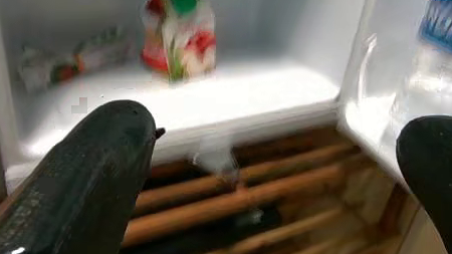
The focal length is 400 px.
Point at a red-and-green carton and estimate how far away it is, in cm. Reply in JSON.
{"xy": [179, 27], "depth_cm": 44.5}
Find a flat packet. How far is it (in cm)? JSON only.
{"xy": [62, 61], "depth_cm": 42.9}
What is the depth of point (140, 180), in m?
0.092
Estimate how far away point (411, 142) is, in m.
0.096
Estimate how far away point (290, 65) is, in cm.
53.3
